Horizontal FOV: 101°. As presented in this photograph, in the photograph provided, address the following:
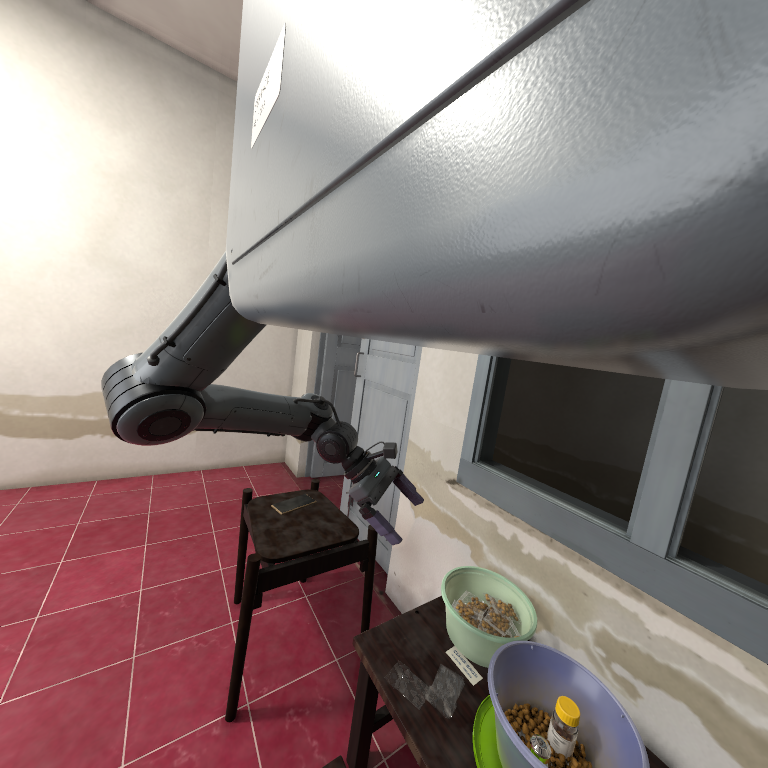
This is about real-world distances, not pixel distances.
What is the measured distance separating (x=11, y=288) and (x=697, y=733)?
2.970m

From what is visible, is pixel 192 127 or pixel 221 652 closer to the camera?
pixel 221 652

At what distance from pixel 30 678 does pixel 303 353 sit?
1.877 meters

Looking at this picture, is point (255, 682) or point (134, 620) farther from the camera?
point (134, 620)

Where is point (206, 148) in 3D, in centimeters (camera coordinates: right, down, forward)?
(-111.6, -148.0, 198.7)

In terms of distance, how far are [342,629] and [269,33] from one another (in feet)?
5.008

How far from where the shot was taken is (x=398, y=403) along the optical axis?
1.502 metres

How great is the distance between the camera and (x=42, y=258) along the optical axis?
1.688 meters

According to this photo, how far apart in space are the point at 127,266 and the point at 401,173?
2.474 metres

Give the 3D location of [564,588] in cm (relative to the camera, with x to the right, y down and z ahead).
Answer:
(45.3, 51.3, 79.3)

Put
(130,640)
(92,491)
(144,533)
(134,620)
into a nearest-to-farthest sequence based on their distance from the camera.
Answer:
1. (130,640)
2. (134,620)
3. (144,533)
4. (92,491)

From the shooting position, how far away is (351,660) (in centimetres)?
109.3

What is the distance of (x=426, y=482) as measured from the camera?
1222mm

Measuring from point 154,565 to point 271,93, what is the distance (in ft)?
5.989

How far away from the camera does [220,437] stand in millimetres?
2340

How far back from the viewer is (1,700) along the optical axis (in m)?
0.858

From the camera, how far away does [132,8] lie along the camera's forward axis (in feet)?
5.306

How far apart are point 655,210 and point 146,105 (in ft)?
8.997

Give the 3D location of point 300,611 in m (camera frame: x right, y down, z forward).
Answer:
(-0.332, 0.904, 1.256)

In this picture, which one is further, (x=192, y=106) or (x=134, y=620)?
(x=192, y=106)

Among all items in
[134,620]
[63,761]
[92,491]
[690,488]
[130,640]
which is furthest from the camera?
[92,491]

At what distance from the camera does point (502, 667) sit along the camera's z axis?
2.139ft

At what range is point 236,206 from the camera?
18.9 cm
